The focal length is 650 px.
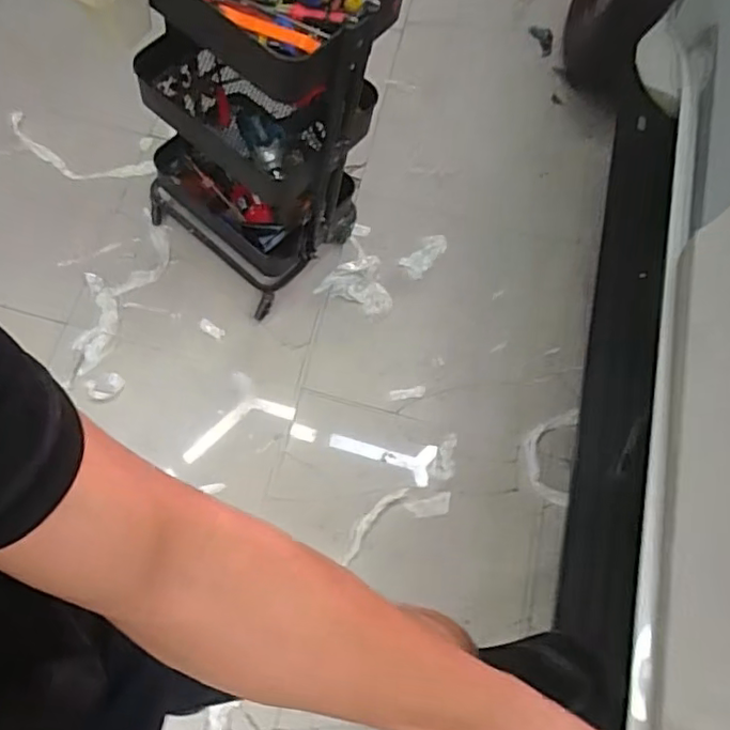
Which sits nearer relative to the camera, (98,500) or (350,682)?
(98,500)

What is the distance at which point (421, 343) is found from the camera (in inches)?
65.88

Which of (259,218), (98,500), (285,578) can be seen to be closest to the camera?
(98,500)

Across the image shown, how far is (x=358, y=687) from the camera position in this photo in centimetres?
33.7

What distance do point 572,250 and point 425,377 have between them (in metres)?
0.546

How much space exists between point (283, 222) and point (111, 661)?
3.828 ft

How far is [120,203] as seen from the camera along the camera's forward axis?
1.686m

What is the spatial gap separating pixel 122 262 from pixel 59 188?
0.343m

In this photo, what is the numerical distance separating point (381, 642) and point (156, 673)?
234mm

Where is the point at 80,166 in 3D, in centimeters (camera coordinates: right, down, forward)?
(-91.1, -63.7, 196.6)

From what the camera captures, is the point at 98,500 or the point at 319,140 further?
the point at 319,140

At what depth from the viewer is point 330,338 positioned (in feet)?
5.404

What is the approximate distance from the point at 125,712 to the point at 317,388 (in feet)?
3.846

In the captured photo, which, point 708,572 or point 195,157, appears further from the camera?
point 195,157

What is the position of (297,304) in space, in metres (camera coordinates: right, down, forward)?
(-0.176, -0.155, 1.634)

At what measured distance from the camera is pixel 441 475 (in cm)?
154.3

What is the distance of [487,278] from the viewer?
5.753 ft

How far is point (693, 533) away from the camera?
4.073 ft

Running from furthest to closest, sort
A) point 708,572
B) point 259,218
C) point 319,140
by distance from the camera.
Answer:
point 259,218 → point 319,140 → point 708,572

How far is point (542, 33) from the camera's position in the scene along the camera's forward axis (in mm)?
2058

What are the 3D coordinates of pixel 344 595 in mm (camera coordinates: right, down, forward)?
(-12, 120, 338)

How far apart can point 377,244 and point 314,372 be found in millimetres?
407

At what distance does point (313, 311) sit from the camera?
5.409 ft
